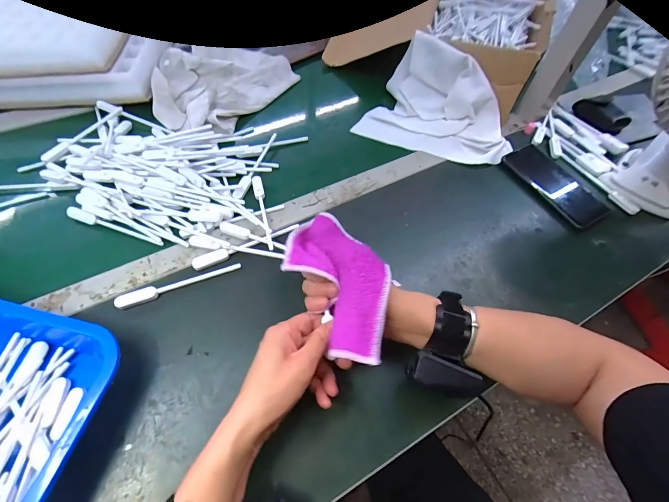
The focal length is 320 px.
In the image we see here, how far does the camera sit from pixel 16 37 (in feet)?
1.620

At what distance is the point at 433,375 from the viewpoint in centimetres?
31.0

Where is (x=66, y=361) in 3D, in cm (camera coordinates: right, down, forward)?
(-28.1, 11.7, 33.3)

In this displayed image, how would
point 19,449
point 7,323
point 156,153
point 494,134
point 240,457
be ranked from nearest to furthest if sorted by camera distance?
point 240,457, point 19,449, point 7,323, point 156,153, point 494,134

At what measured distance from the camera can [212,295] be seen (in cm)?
38.7

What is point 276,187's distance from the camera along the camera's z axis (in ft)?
1.615

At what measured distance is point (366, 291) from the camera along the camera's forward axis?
1.017ft

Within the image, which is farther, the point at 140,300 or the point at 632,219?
the point at 632,219

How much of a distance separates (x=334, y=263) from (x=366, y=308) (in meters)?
0.065

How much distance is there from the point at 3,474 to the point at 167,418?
130mm

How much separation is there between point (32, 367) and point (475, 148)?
648 mm

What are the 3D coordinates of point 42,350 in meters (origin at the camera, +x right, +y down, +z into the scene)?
(-0.307, 0.105, 0.334)

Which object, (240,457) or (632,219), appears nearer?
(240,457)

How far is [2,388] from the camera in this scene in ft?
1.003

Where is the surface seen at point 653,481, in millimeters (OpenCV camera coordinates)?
(219, 159, 218)

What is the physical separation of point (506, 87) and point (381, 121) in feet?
0.724

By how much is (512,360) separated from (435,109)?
0.435 metres

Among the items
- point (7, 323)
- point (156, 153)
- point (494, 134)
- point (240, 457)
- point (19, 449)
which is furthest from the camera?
point (494, 134)

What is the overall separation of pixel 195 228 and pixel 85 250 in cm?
15.5

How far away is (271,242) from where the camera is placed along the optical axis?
1.349 ft

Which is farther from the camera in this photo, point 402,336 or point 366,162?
point 366,162

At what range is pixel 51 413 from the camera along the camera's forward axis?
30.5cm

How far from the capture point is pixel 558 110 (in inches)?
22.88
